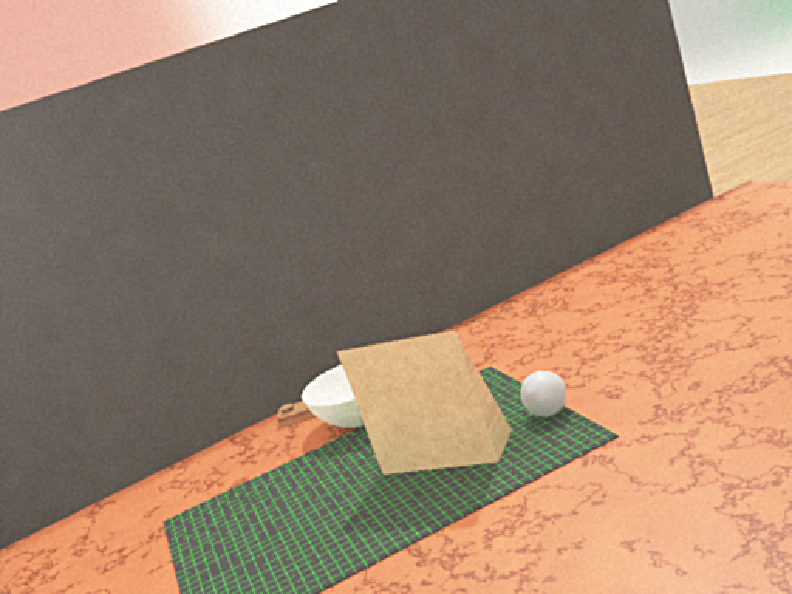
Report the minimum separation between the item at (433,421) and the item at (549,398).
3.0 centimeters
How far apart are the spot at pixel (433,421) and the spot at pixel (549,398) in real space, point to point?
14.7 centimeters
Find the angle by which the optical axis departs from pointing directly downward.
74 degrees
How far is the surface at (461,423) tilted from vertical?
0 degrees
